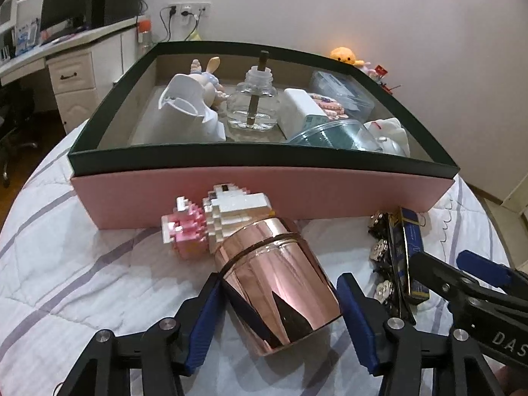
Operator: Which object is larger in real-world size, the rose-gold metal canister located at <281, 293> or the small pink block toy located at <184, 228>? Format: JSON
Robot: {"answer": "rose-gold metal canister"}
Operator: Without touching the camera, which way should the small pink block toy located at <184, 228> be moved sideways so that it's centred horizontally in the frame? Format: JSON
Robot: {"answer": "right"}
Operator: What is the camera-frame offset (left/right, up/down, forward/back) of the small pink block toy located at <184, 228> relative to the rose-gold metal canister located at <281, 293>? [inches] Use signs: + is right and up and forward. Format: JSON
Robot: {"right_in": -1.7, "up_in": 1.0, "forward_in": 0.5}
